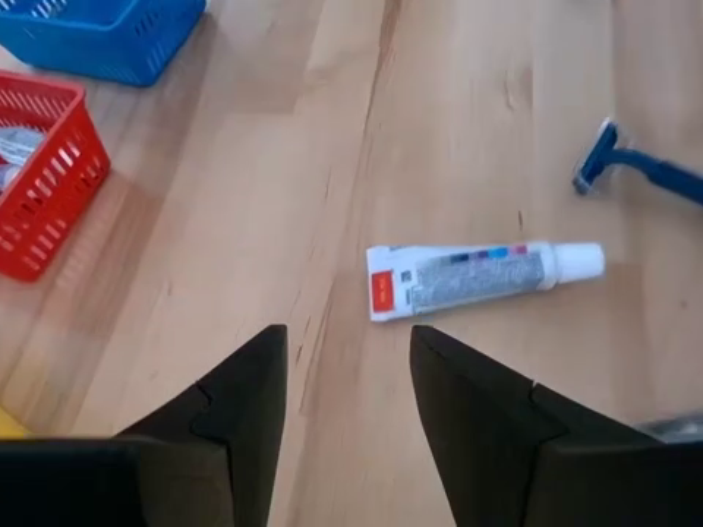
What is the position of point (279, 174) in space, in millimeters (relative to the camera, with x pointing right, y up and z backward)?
(-43, 51, -274)

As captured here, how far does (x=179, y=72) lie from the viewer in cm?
32.5

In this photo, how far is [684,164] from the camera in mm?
250

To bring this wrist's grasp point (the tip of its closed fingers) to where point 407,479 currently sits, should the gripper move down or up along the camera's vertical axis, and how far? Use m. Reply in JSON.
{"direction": "down", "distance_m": 0.068}

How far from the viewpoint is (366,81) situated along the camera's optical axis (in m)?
0.301

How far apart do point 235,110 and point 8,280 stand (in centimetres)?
17.2

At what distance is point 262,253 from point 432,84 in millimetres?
148

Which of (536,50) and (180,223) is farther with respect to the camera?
(536,50)

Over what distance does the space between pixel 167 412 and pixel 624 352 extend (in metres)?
0.204

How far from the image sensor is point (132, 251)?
26.0 centimetres

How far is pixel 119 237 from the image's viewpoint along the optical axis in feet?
0.869

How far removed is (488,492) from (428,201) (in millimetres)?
196

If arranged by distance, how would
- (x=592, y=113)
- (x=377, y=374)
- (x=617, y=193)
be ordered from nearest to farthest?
(x=377, y=374), (x=617, y=193), (x=592, y=113)

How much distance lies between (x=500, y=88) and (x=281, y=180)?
13.9 cm

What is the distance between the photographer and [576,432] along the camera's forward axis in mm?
62

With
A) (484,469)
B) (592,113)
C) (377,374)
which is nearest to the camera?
(484,469)

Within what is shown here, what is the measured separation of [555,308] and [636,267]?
42 mm

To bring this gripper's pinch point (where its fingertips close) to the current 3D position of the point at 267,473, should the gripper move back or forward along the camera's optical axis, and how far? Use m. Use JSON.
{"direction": "back", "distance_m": 0.028}

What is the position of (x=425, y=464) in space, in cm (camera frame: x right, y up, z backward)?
(3.0, -8.3, -19.7)

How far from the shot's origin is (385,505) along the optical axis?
191mm

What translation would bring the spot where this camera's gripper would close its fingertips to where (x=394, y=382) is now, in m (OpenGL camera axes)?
(0.019, -0.033, -0.103)

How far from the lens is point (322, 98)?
0.298 m

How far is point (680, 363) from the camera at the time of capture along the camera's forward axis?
207 mm

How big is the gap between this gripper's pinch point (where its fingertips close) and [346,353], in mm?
113

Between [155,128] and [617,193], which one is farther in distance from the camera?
[155,128]

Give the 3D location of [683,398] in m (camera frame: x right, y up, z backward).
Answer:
(0.132, -0.054, -0.200)

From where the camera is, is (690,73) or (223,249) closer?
(223,249)
